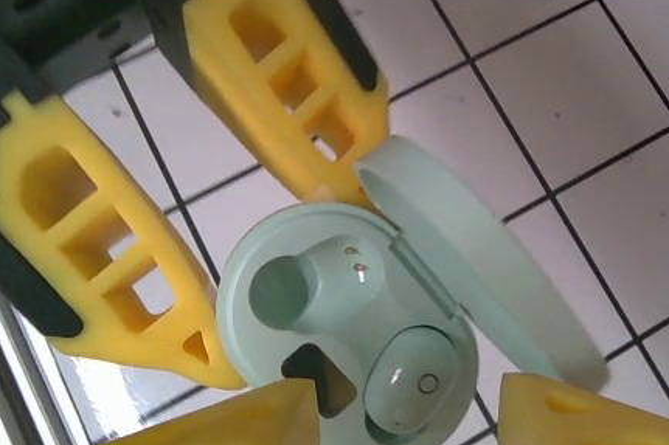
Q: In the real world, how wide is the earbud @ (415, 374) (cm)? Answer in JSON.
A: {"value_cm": 1.6}
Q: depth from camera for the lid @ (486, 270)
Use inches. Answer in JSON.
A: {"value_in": 3.5}
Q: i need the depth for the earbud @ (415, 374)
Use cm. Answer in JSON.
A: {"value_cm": 11.7}
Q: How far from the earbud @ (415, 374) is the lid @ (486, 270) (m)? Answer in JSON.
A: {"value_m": 0.039}
